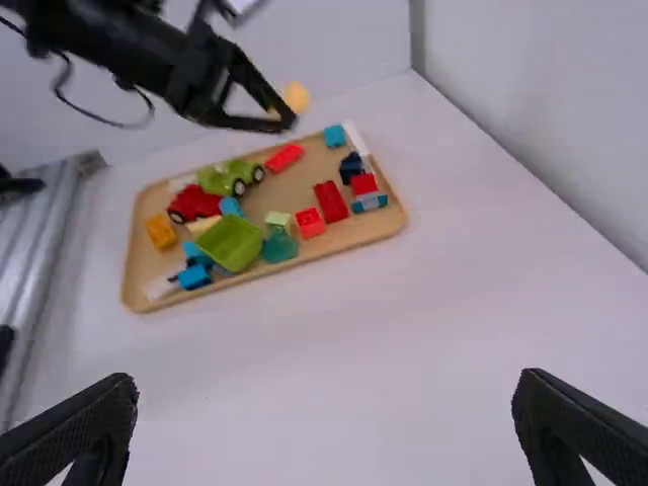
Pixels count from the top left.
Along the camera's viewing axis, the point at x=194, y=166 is 69.8cm out.
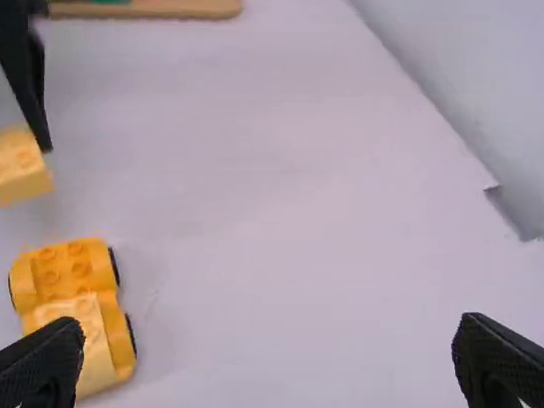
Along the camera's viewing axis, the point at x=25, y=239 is 26.9cm out.
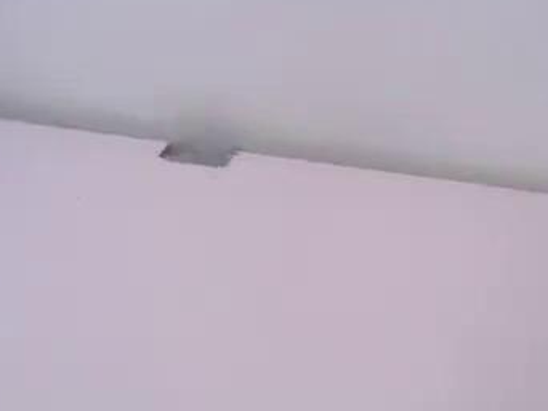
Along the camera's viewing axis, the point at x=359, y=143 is 59.1cm out.
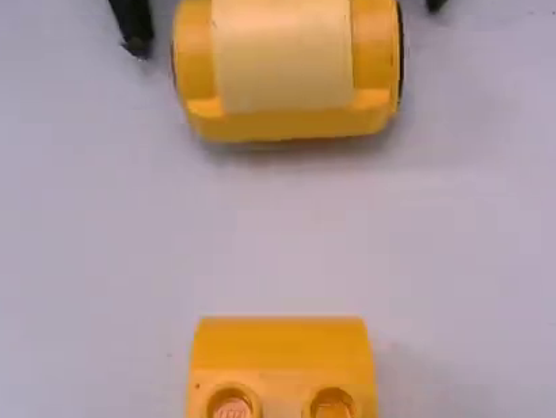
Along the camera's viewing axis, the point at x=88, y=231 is 14.2cm out.
